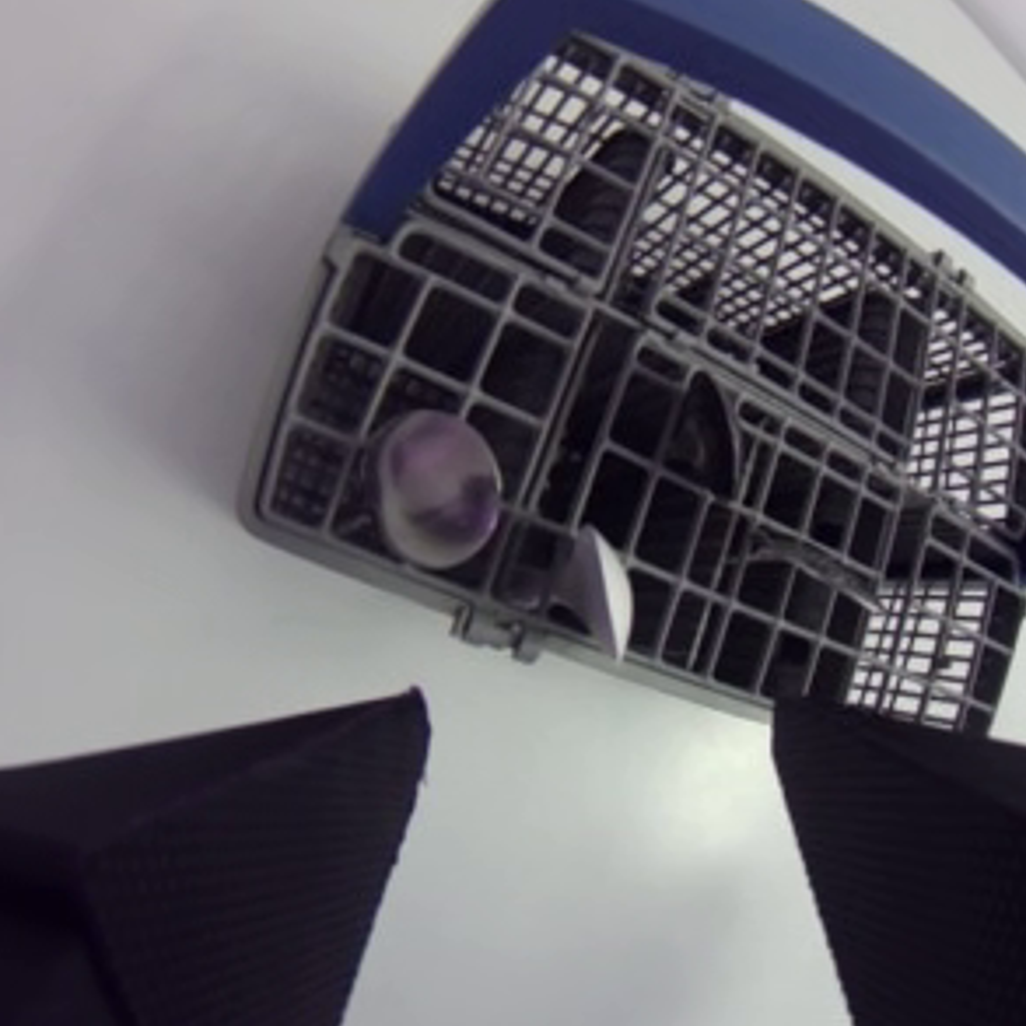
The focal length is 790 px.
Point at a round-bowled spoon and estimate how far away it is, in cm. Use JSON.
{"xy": [446, 484], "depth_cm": 13.6}
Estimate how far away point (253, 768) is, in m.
0.062
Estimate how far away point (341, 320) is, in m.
0.153
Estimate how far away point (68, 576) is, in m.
0.220
